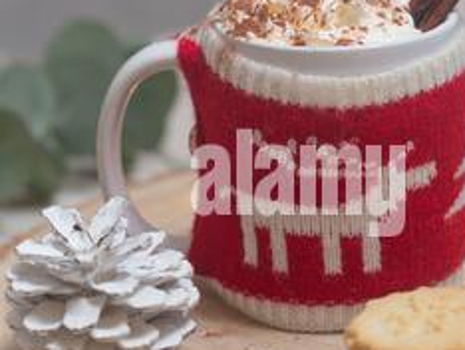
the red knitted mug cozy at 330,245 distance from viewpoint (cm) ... 83
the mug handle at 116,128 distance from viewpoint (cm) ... 88
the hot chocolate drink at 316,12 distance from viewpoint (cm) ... 84
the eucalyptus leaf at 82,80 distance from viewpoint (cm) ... 109
